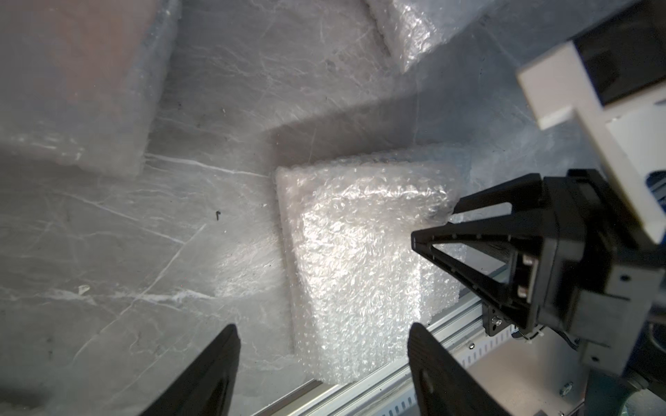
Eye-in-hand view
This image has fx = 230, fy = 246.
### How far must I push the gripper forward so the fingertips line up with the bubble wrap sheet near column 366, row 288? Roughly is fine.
8 cm

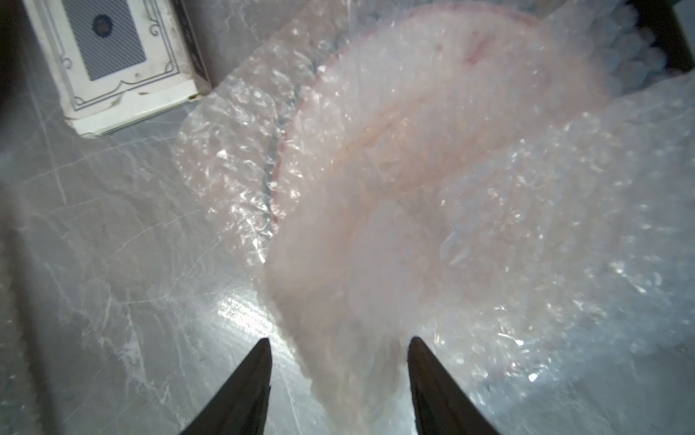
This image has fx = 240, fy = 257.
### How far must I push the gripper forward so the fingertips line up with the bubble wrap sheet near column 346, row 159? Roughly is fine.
6 cm

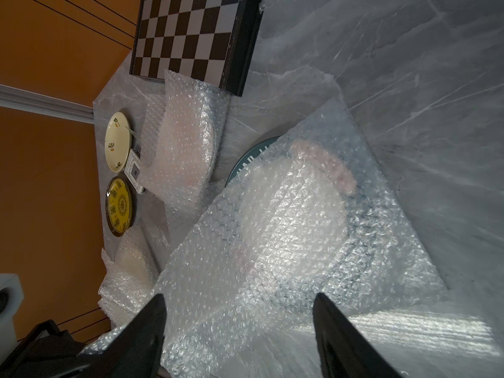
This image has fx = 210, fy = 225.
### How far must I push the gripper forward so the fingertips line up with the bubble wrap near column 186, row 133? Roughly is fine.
28 cm

